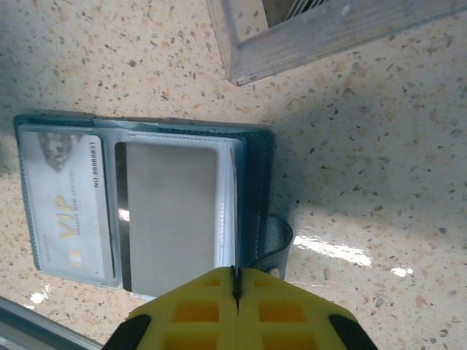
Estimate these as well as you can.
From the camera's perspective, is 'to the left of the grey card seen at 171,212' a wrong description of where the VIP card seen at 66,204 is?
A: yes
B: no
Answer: B: no
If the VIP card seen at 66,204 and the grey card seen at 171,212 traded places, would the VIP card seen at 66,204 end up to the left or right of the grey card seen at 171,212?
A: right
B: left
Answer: A: right
